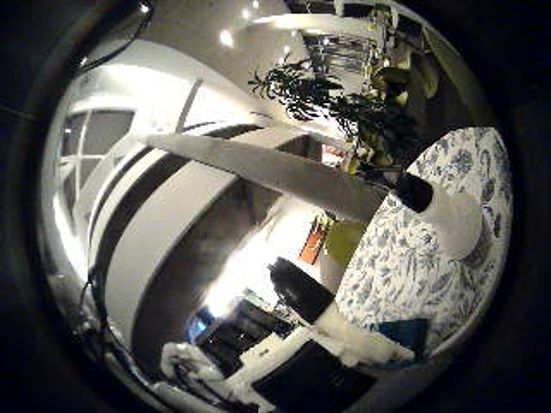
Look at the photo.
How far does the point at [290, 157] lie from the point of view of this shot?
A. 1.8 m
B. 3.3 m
A.
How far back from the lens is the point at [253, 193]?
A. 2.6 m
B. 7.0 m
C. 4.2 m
A.
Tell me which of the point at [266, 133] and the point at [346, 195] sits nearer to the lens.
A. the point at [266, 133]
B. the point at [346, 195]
B.
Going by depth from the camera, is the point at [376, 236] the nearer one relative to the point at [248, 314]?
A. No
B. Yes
B.
